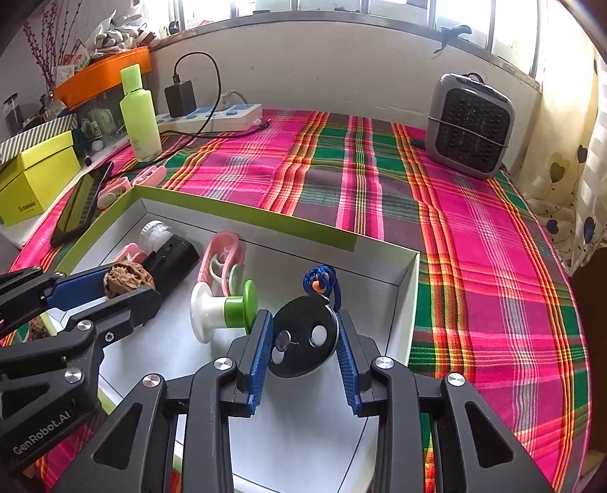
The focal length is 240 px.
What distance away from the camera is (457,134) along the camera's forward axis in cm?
24.0

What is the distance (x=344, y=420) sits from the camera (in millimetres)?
98

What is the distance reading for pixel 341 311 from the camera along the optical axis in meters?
0.11

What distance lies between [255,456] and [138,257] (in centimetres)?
15.2

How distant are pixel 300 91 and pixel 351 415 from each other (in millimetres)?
548

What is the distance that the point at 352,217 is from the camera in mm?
199

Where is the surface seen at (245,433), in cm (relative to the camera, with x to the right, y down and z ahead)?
(-2.9, 9.4, 9.3)

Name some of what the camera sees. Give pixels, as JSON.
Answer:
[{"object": "yellow-green box", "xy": [31, 178]}]

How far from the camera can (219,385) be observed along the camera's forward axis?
0.217 feet

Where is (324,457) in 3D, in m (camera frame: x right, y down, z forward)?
(0.011, 0.103, 0.085)

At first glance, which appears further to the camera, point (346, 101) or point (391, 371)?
point (346, 101)

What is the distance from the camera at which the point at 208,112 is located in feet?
1.16

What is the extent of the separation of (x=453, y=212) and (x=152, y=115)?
404mm

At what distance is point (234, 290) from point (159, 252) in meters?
0.06

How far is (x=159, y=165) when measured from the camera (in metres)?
0.28

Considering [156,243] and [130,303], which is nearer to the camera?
[130,303]

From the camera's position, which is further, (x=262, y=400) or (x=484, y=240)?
(x=484, y=240)

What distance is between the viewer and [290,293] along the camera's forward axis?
0.15 m
